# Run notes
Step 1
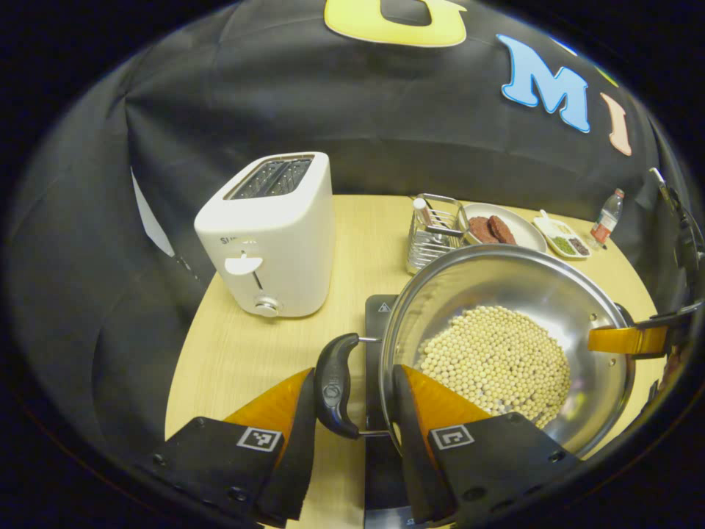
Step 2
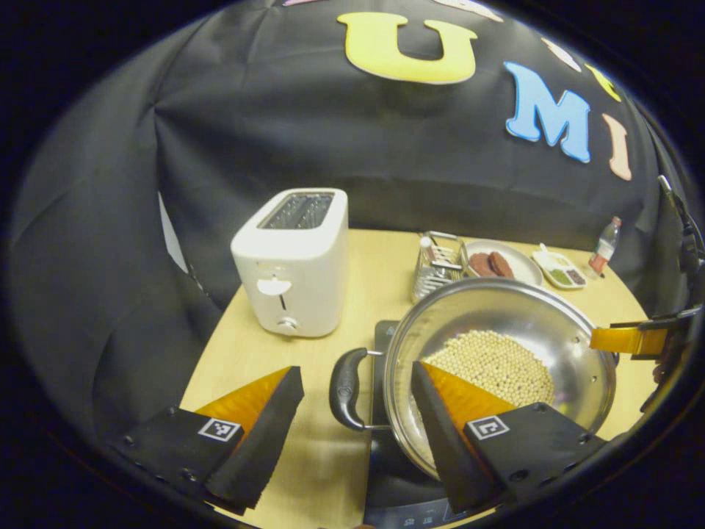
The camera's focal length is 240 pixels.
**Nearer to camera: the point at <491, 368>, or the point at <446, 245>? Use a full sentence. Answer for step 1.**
Between the point at <491, 368> and the point at <446, 245>, the lens is nearest to the point at <491, 368>.

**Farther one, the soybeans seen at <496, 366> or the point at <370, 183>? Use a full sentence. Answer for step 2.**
Between the soybeans seen at <496, 366> and the point at <370, 183>, the one lying at greater depth is the point at <370, 183>.

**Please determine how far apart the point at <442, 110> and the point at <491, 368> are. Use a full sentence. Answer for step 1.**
The Euclidean distance from the point at <442, 110> to the point at <491, 368> measures 56 cm.

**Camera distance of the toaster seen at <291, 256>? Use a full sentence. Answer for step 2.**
In camera coordinates, the toaster seen at <291, 256> has a depth of 26 cm.

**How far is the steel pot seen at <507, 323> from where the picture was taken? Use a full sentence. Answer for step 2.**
The depth at the steel pot seen at <507, 323> is 25 cm.

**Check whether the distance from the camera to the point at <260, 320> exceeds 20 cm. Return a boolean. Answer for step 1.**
true

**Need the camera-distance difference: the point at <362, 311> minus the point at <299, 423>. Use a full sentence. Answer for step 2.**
The depth of the point at <362, 311> exceeds that of the point at <299, 423> by 17 cm.

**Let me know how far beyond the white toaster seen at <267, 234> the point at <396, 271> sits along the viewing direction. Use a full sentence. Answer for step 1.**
Subtracting the depth of the white toaster seen at <267, 234> from that of the point at <396, 271> gives 18 cm.

